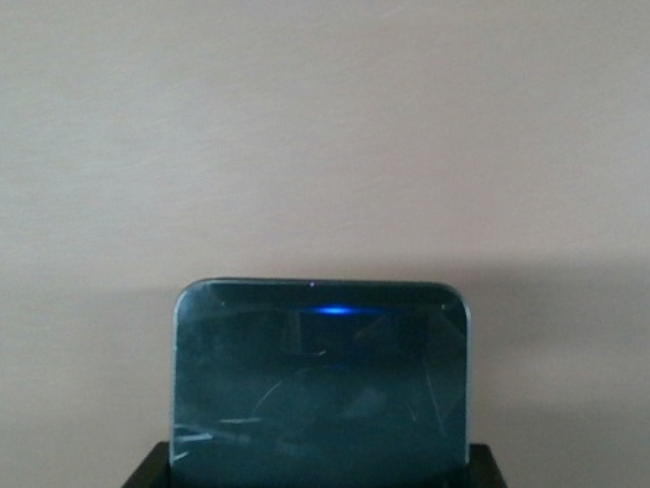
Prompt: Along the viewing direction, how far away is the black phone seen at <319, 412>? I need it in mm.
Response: 141 mm.

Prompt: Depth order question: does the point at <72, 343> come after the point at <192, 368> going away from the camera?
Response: Yes.

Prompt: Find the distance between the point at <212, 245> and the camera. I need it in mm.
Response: 207 mm.

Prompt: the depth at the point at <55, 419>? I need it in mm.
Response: 211 mm.

